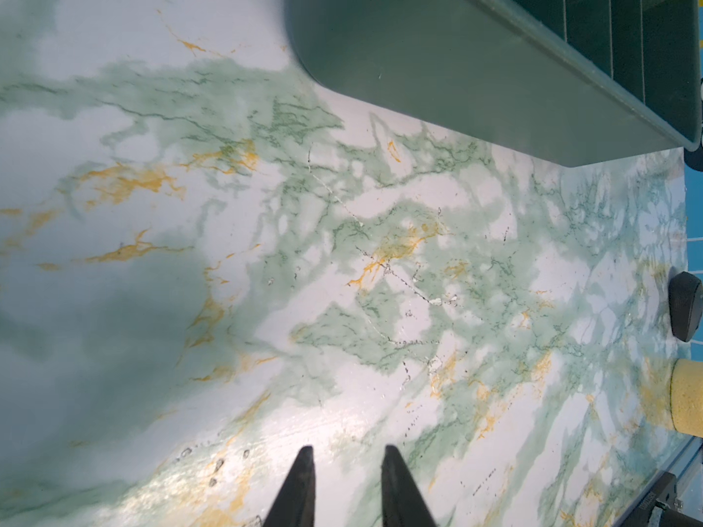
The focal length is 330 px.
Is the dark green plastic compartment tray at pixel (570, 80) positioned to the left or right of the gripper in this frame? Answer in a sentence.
To reach the dark green plastic compartment tray at pixel (570, 80), the hand has to go right.
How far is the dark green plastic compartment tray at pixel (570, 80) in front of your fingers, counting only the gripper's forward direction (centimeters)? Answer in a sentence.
To be level with the dark green plastic compartment tray at pixel (570, 80), the gripper must still advance 9.8 centimeters.
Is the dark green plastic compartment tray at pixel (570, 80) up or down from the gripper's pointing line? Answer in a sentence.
In the gripper's frame, the vertical direction toward the dark green plastic compartment tray at pixel (570, 80) is up.
